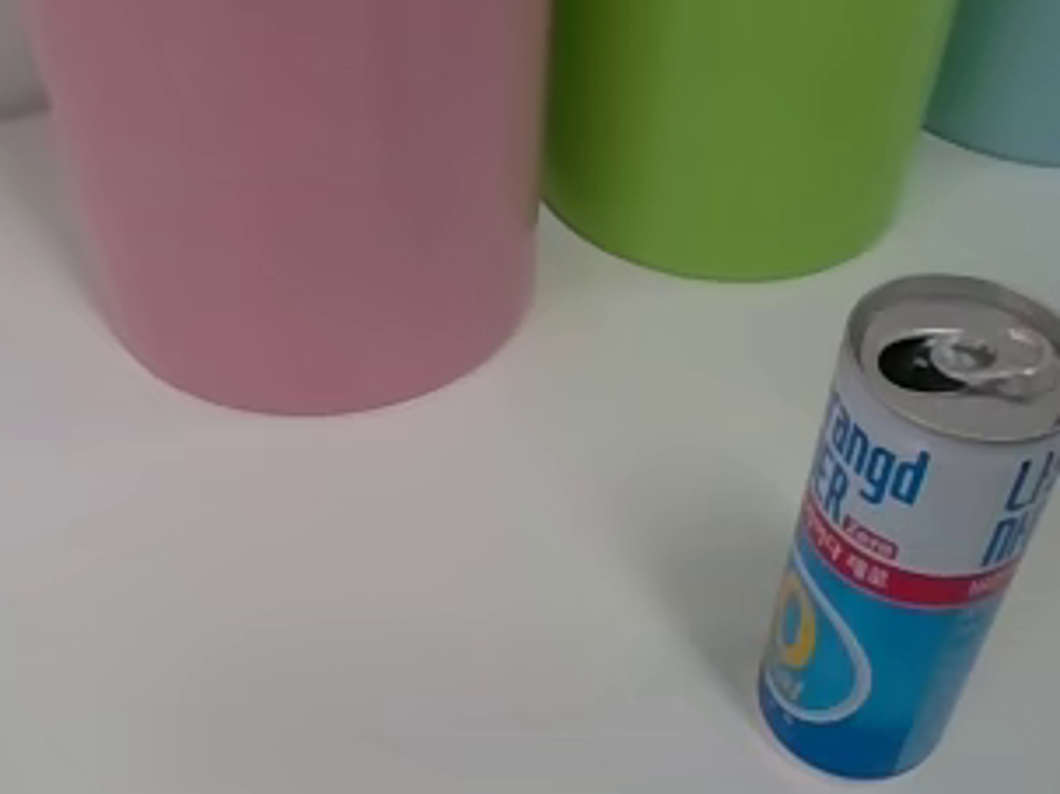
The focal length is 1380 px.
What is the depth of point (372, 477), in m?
0.43
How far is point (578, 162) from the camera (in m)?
0.50
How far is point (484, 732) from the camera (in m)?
0.36
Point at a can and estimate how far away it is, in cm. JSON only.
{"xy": [946, 431], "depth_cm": 27.4}
